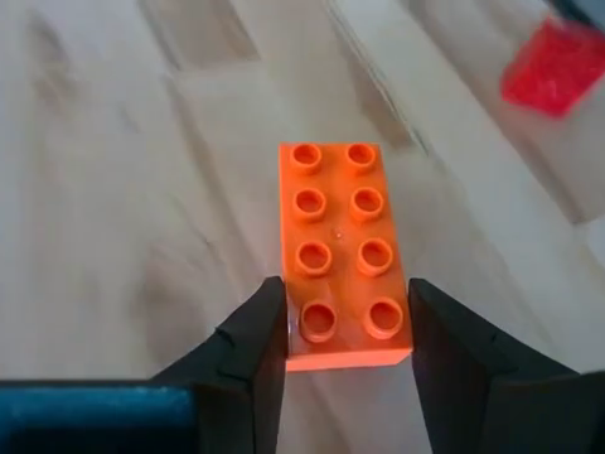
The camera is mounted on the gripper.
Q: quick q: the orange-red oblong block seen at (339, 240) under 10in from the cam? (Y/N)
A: Y
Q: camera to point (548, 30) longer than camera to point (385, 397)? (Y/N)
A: Y
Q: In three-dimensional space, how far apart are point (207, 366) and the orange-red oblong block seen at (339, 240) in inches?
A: 2.2in
